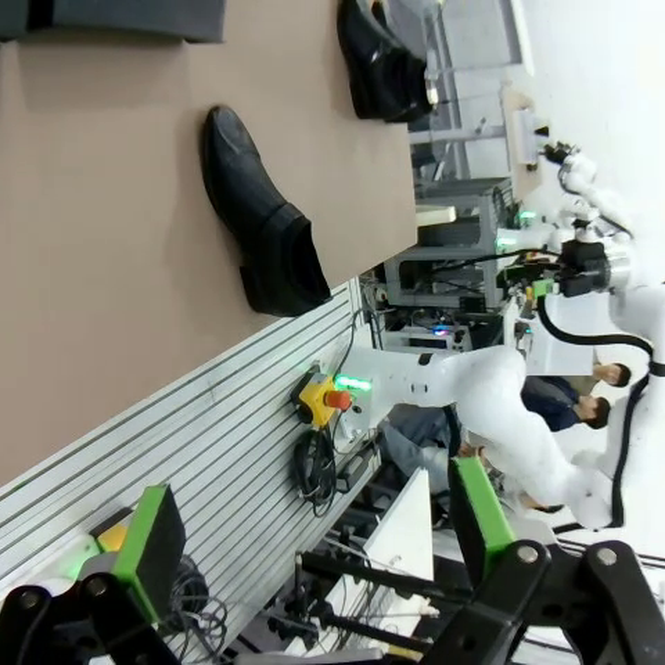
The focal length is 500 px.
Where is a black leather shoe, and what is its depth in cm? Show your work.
Position in the image: (284, 283)
Edge pixels: (220, 107), (299, 314)
Apparent size = sqrt((299 - 220)^2 + (314 - 107)^2) = 222 px
True size ≈ 27.2 cm
Distance from the camera = focal length * true size / apparent size = 500 * 27.2 / 222 = 61.3 cm
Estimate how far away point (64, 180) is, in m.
0.414
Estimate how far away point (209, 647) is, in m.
0.754
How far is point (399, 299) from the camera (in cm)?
282.1
